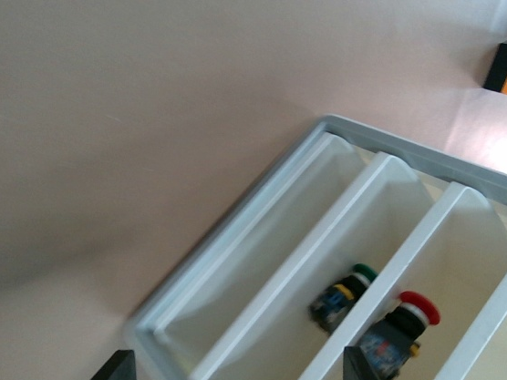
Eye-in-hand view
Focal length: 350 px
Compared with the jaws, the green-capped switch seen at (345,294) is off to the right.
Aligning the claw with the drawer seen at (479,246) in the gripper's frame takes 0.190 m right and 0.031 m up.
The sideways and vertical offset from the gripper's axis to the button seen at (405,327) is 0.123 m right and 0.031 m down.
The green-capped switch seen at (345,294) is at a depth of 0.299 m.
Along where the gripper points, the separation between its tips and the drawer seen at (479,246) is 0.131 m.
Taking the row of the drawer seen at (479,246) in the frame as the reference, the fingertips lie below it.
